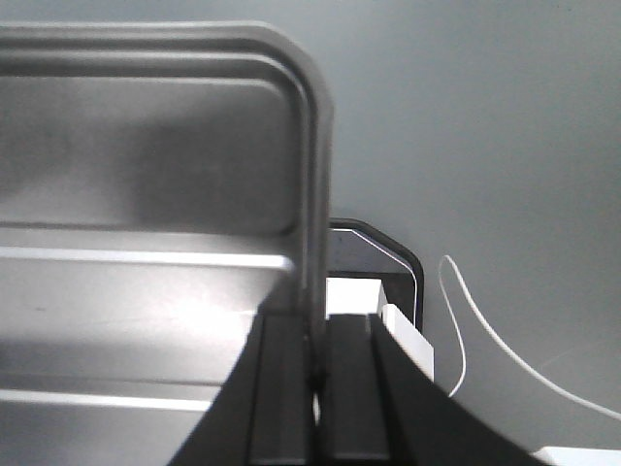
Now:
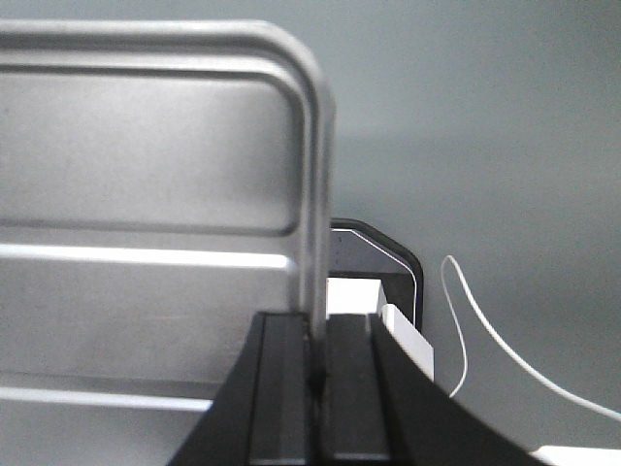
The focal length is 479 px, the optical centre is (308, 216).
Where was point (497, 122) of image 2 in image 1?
[497, 122]
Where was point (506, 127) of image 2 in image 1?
[506, 127]
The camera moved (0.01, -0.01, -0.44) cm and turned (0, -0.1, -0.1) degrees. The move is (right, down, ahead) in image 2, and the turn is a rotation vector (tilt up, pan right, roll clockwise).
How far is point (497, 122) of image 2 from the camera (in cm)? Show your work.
Same point in image 1: (497, 122)
Lens distortion: small
Corrected for the turn = (497, 122) rotated by (0, 0.1, 0.1) degrees = (498, 122)
Parallax in x = 498 - 497 = 1 px, too small to triangulate
Depth ≈ 89.7 cm
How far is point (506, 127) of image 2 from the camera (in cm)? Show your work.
Same point in image 1: (506, 127)
Lens distortion: small
Corrected for the turn = (506, 127) rotated by (0, 0.1, 0.1) degrees = (507, 127)
Parallax in x = 507 - 506 = 1 px, too small to triangulate
Depth ≈ 89.6 cm
